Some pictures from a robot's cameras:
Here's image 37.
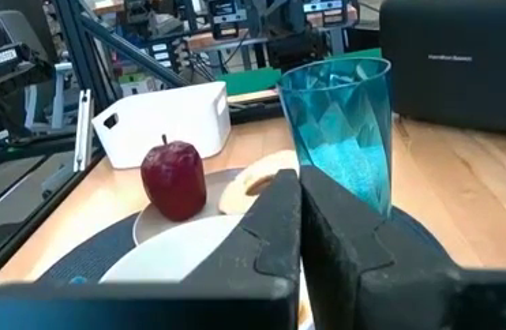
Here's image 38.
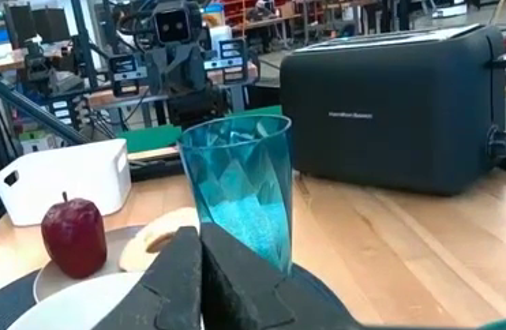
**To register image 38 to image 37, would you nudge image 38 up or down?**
up

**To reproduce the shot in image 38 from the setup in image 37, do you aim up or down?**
up

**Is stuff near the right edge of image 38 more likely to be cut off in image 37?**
yes

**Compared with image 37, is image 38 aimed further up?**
yes

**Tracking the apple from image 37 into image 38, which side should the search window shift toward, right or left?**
left

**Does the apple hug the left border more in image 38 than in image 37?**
yes

